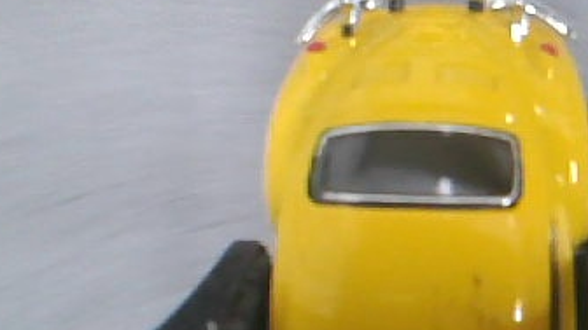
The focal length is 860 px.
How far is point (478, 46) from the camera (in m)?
0.110
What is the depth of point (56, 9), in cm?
27.7
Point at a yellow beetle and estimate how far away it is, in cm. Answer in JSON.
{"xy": [431, 158], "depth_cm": 9.7}
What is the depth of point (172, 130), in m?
0.262
